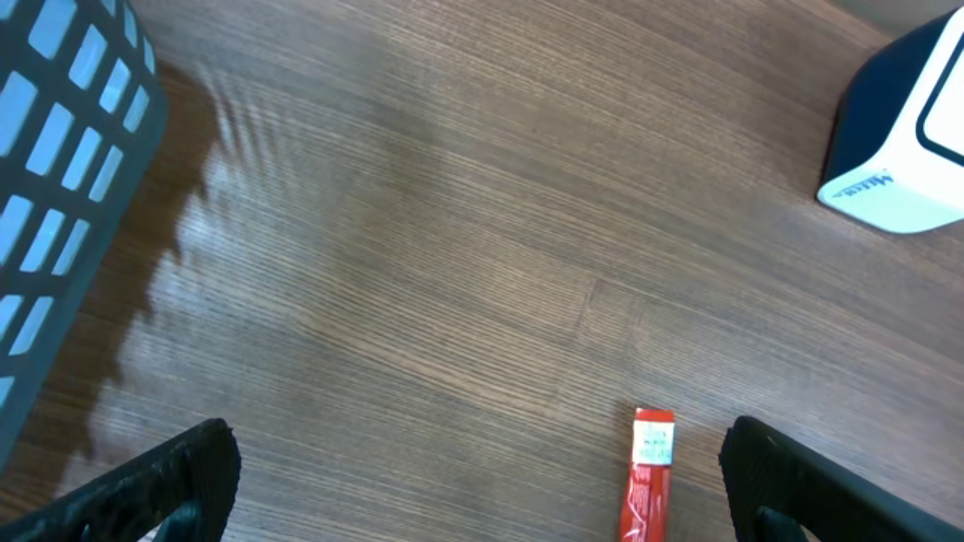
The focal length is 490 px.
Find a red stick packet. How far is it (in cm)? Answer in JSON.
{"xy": [651, 461], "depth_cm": 30.6}
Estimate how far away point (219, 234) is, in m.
0.280
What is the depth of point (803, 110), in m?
0.366
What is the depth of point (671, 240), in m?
0.332
